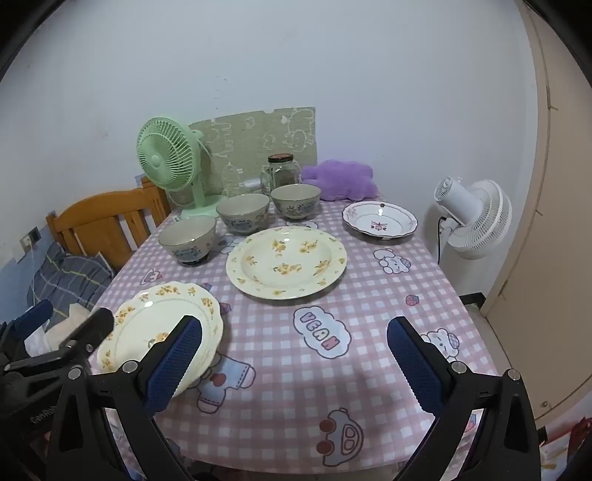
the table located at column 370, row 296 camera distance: 0.338 meters
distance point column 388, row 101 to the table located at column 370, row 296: 0.614 meters
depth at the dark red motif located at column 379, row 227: 0.502 meters
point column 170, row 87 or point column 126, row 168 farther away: point column 126, row 168
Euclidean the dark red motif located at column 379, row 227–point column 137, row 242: 0.939 meters
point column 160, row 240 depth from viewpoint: 0.399 meters
